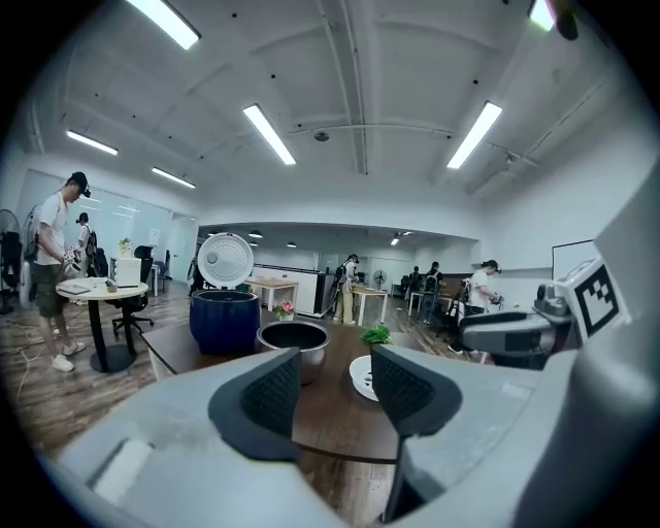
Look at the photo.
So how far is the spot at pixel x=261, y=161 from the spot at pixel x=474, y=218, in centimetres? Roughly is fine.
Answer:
517 centimetres
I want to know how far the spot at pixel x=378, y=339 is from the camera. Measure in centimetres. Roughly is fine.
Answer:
75 centimetres
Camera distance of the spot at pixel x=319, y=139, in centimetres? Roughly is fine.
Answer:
170 centimetres
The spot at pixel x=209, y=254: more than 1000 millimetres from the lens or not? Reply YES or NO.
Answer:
NO
